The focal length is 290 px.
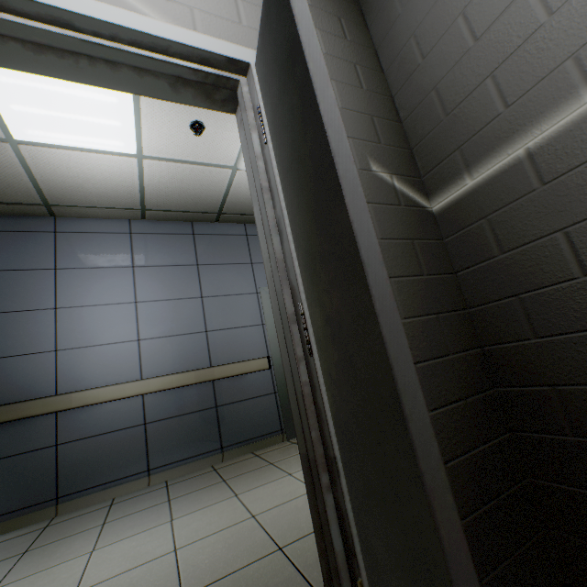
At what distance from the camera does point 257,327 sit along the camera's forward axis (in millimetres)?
4297

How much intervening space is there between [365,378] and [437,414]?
598 mm

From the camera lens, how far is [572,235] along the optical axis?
955mm

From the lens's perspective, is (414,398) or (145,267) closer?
(414,398)

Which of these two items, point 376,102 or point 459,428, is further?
point 376,102

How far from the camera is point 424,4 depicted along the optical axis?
53.7 inches

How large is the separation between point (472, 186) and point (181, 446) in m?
3.79

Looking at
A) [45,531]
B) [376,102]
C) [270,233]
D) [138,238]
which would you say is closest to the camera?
[270,233]

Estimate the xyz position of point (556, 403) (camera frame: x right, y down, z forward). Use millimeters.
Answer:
(920, 384, 1027)

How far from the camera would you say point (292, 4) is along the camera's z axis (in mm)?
759

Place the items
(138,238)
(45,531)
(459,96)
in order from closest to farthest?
(459,96), (45,531), (138,238)

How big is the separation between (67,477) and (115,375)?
1.03m

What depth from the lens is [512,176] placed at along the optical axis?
1.10 metres

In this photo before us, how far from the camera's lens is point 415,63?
143 cm

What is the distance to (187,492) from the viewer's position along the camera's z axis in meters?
2.77

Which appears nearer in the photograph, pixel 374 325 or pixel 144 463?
pixel 374 325

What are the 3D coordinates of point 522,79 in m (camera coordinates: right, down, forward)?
(0.82, -0.76, 1.05)

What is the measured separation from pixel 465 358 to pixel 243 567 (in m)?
1.51

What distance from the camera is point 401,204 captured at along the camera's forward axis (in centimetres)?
132

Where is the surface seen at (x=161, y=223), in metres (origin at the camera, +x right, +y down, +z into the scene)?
(-1.88, -1.00, 4.19)

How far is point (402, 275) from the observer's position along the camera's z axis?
1.18 m

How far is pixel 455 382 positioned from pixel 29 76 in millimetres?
3315

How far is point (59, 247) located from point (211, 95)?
11.2 ft
